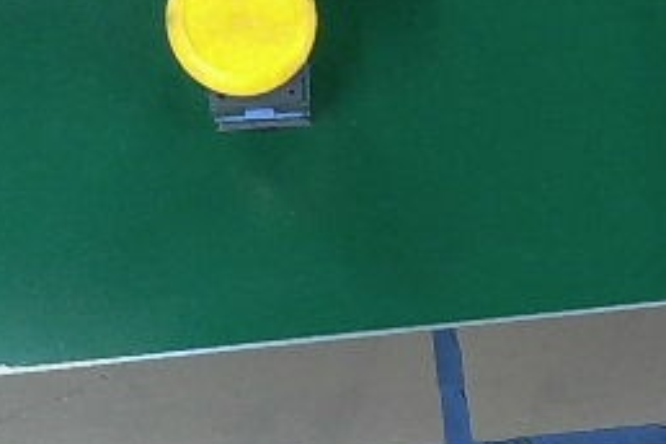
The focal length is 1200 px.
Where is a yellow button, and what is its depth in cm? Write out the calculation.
Location: (238, 3)
Edges: (166, 18), (316, 18)
Span in pixels = 316 - 166 = 150 px
Actual span ≈ 4.1 cm
Depth = focal length × actual span / span in pixels = 1200 × 4.1 / 150 = 32.8 cm
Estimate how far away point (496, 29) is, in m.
0.381
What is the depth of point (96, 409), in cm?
45.2
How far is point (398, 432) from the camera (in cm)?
45.3
